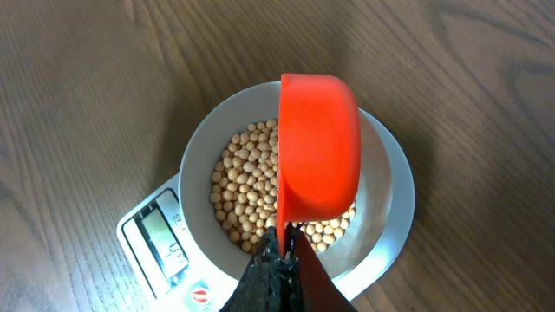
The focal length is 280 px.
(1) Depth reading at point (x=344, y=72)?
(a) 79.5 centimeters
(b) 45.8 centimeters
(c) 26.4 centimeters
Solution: (c)
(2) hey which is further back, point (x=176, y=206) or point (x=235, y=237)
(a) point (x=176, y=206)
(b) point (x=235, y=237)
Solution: (a)
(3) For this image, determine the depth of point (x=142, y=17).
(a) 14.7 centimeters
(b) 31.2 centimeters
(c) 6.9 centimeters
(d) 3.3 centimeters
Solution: (b)
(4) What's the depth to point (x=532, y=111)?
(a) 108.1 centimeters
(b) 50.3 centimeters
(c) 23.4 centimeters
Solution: (c)
